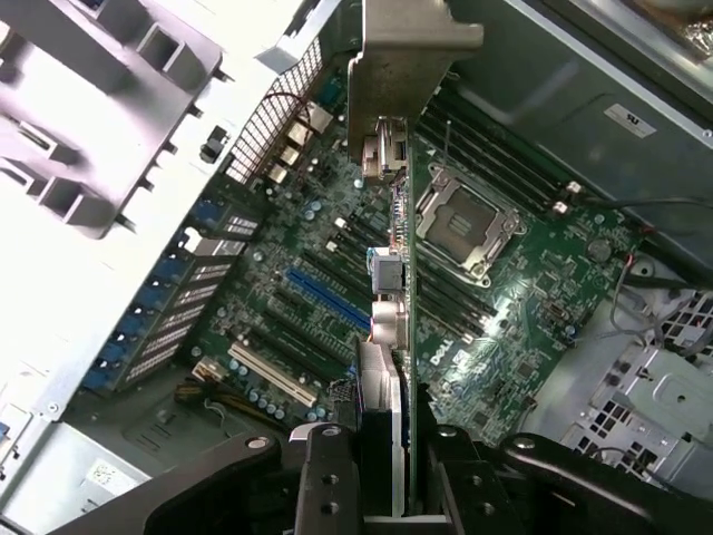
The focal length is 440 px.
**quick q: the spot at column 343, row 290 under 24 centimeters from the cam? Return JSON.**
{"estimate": false}

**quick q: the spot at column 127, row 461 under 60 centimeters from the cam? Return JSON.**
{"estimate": true}

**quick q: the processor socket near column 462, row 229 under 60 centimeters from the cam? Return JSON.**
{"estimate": true}

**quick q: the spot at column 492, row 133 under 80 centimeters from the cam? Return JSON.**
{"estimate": true}

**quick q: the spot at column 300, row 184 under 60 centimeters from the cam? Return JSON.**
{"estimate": true}

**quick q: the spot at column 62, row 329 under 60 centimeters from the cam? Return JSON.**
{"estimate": true}

